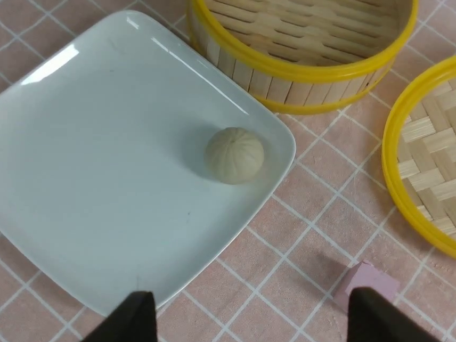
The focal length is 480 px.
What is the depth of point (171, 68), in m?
0.477
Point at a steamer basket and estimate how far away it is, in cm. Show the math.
Pixel: (307, 51)
Edge pixels: (205, 57), (395, 57)
Size in the image = 395 - 205 = 190 px
Actual size ~ 17.6 cm
Depth = focal length * actual size / size in the image = 480 * 17.6 / 190 = 44.5 cm
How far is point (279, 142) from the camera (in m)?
0.447
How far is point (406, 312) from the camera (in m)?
0.413
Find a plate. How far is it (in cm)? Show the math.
Pixel: (74, 157)
Edge pixels: (24, 254), (213, 66)
Size in the image = sqrt((213 - 24)**2 + (254 - 66)**2) = 267 px
Actual size ~ 24.1 cm
Depth = focal length * actual size / size in the image = 480 * 24.1 / 267 = 43.3 cm
